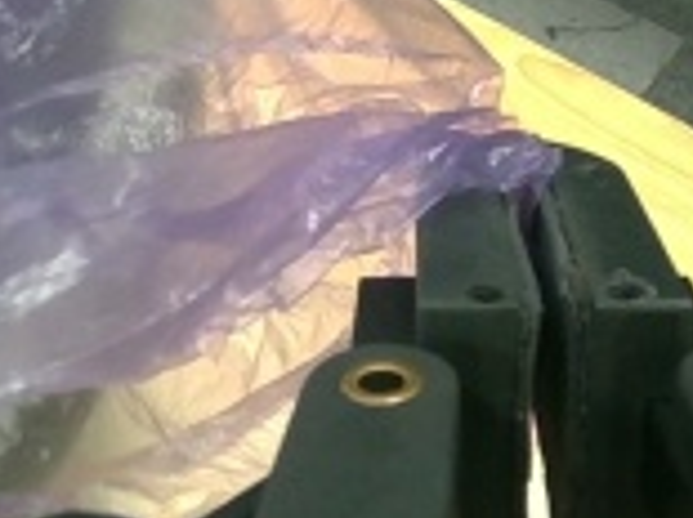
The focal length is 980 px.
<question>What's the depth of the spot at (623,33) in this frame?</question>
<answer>It's 134.8 centimeters away.</answer>
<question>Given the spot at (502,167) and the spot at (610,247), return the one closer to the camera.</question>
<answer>I'd say the spot at (610,247).</answer>
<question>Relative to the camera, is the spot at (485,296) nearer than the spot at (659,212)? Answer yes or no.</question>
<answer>Yes.</answer>
